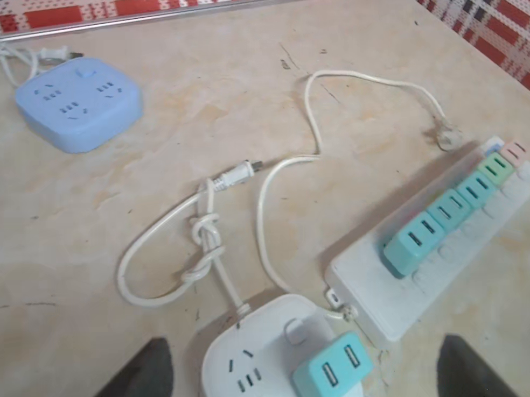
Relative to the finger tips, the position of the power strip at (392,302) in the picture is higher.
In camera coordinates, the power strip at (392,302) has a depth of 30.6 cm.
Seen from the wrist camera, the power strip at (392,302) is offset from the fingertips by 7.6 cm right.
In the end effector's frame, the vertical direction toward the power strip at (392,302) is down.
